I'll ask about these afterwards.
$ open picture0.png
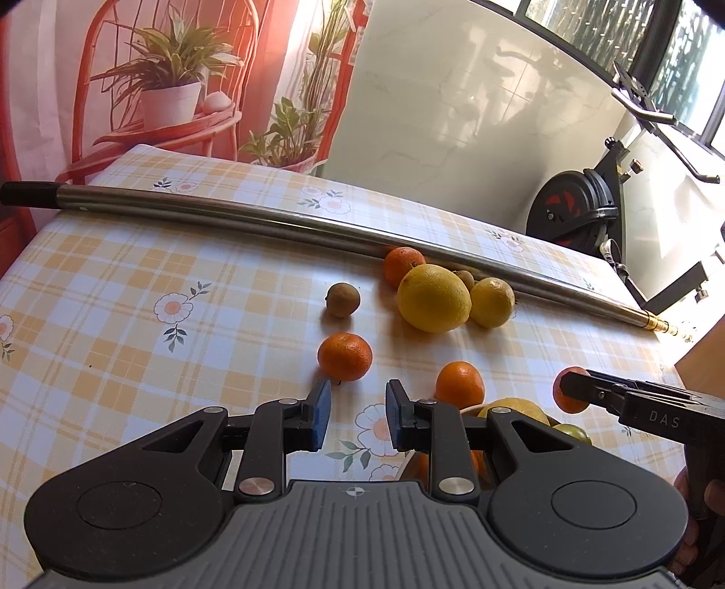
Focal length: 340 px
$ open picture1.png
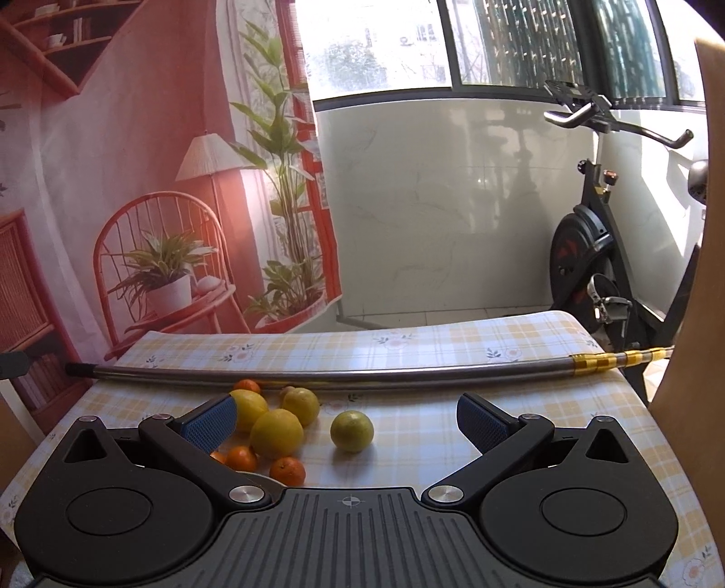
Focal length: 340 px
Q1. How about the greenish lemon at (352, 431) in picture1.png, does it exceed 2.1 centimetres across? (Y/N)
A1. Y.

